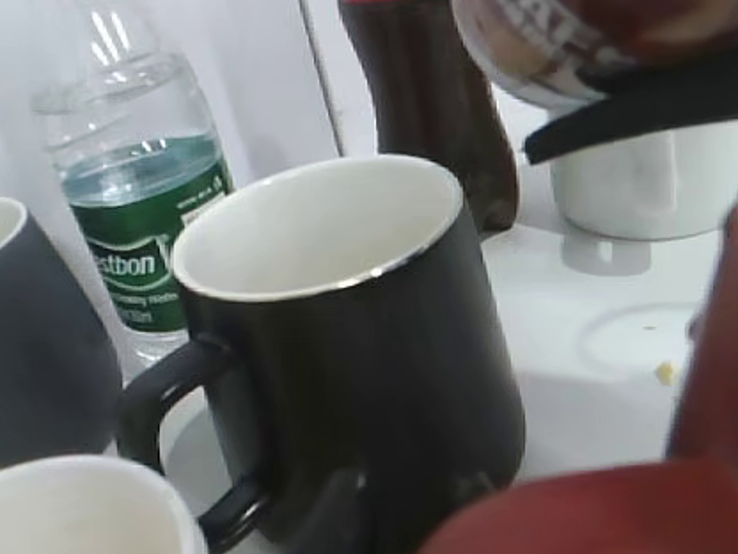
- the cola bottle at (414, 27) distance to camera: 0.312 m
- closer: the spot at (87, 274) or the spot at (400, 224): the spot at (400, 224)
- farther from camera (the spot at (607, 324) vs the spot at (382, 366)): the spot at (607, 324)
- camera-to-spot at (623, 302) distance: 0.307 m
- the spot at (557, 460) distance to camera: 0.249 m
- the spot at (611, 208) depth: 0.331 m
